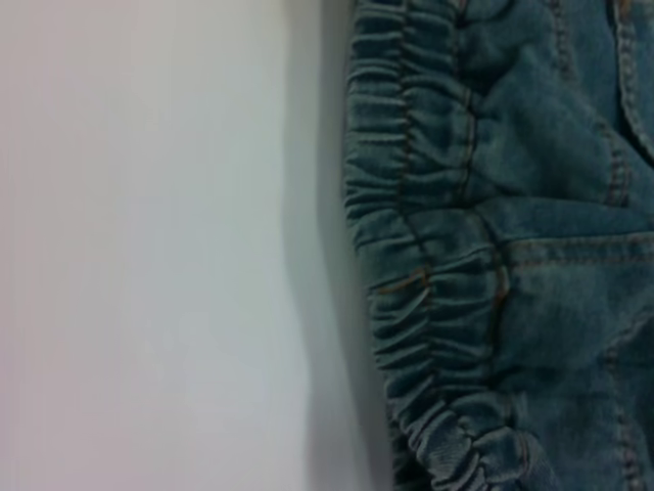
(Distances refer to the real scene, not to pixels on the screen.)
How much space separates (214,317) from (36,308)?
0.153 feet

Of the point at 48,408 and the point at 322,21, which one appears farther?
the point at 322,21

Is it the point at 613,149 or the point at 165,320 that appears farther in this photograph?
the point at 613,149

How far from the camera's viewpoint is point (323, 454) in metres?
0.191

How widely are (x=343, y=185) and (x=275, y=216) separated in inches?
1.10

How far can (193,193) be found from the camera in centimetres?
18.4

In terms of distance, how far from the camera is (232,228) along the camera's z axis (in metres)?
0.187

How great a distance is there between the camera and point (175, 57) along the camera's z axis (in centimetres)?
18.7

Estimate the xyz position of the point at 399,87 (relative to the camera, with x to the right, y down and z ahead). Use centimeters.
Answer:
(2.8, -5.6, 21.8)

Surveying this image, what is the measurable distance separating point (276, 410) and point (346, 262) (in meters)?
0.052

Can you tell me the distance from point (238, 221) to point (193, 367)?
0.148 ft

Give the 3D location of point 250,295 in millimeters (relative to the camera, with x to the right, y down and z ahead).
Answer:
(-21, 14, 187)

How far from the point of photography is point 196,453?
6.84 inches

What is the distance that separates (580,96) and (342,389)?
0.150 metres

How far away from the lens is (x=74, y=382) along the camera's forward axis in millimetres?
163

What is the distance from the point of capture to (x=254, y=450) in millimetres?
181

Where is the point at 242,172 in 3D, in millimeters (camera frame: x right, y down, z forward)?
(-24, -23, 191)

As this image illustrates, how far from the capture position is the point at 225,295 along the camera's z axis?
0.603 feet

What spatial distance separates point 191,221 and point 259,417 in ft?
0.200

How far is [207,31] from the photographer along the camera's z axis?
19.2 centimetres
